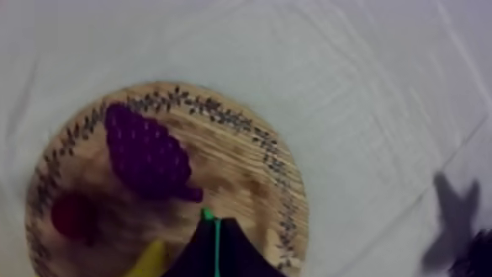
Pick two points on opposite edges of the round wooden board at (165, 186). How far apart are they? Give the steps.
True size ≈ 18.2 cm
Endpoints: (161, 82), (168, 244)
Size in pixels = sqrt((168 - 161)^2 + (244 - 82)^2) = 162 px
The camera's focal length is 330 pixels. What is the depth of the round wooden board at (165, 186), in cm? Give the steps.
Distance = focal length * true size / size in pixels = 330 * 18.2 / 162 = 37.1 cm
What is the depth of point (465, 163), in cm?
40.5
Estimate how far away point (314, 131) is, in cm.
38.2
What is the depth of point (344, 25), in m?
0.406
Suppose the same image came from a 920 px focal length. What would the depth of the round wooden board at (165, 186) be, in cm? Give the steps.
Distance = focal length * true size / size in pixels = 920 * 18.2 / 162 = 103.4 cm
